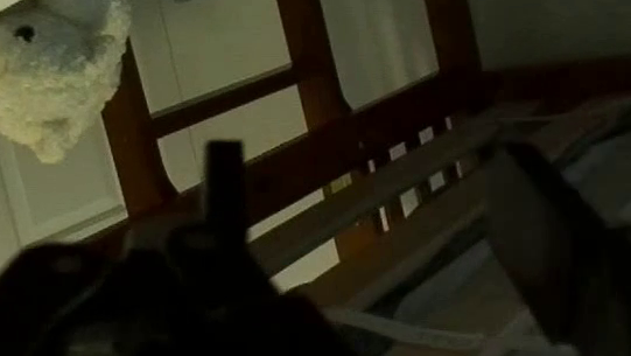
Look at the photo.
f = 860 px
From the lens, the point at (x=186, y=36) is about 4.5 feet away.
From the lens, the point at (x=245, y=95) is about 4.3 feet away.
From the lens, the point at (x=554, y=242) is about 0.5 feet away.
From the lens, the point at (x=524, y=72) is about 5.4 feet away.
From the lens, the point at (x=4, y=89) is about 1.4 feet away.
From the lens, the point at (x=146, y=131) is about 3.7 feet away.
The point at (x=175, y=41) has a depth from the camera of 4.4 feet.
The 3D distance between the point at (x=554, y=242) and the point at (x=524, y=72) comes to 5.1 feet.
